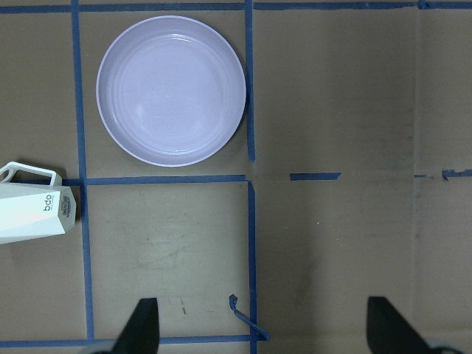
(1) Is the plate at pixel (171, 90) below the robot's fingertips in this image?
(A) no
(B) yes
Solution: A
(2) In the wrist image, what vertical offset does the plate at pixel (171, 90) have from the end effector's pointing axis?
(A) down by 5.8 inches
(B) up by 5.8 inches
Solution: B
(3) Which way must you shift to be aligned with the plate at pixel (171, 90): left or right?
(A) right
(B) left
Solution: B
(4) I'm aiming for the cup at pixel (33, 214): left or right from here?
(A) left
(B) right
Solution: A
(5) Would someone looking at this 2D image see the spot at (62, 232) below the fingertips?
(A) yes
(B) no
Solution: B
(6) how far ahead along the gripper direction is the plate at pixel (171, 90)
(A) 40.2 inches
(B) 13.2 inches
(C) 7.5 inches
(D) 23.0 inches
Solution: B
